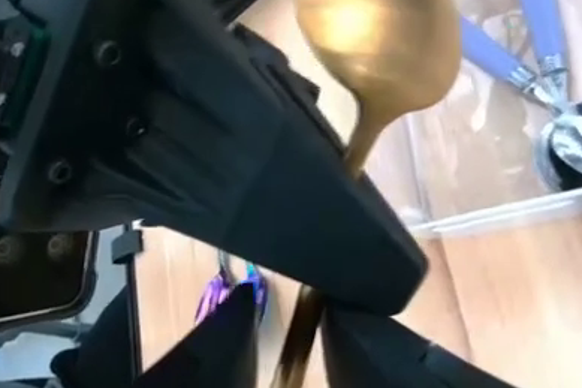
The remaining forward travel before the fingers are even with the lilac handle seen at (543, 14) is 201 mm.
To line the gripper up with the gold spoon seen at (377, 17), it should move 15 mm right and 59 mm up.
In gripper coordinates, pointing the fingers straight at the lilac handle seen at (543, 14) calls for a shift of 157 mm right and 68 mm up.
